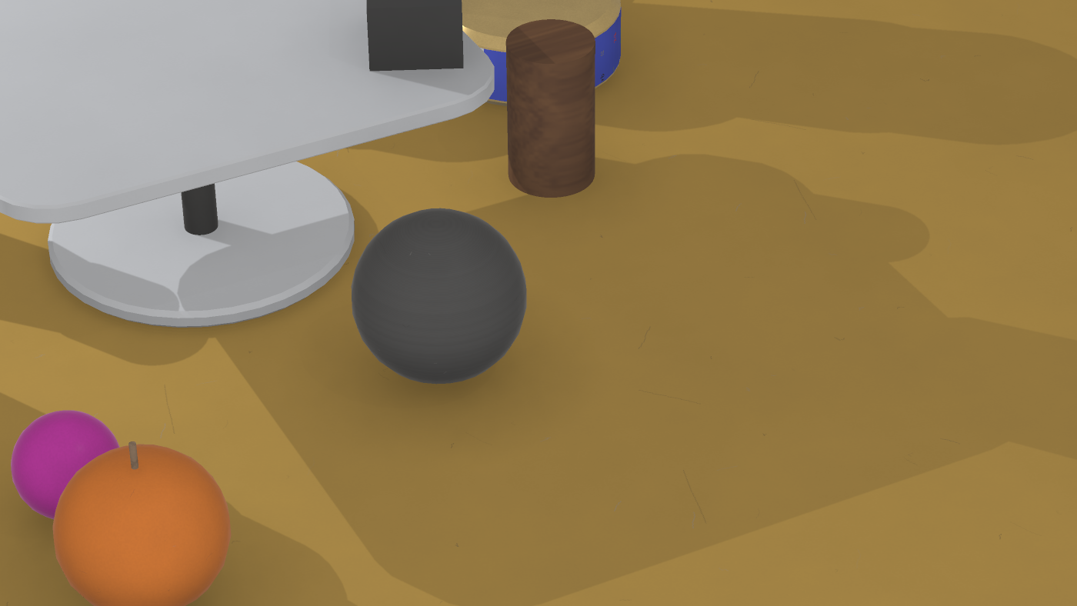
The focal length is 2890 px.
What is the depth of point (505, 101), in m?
1.274
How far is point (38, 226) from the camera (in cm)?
120.5
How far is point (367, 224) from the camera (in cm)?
120.4
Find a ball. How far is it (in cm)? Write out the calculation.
Position in the image: (56, 455)
Edge pixels: (20, 494), (92, 416)
Span in pixels = sqrt((92 - 20)^2 + (494 - 416)^2) = 106 px
True span: about 3.8 cm
Depth = focal length * true span / span in pixels = 2890 * 3.8 / 106 = 103.6 cm
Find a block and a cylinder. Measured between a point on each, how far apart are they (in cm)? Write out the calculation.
Block: pixel (415, 34), depth: about 111.3 cm
Cylinder: pixel (551, 108), depth: about 119.4 cm
Offset in the image plane: about 5.7 cm
Depth offset = 119.4 - 111.3 = 8.1 cm
Straight-line distance = sqrt(offset in the image plane^2 + depth offset^2) = sqrt(5.7^2 + 8.1^2) = 9.9 cm
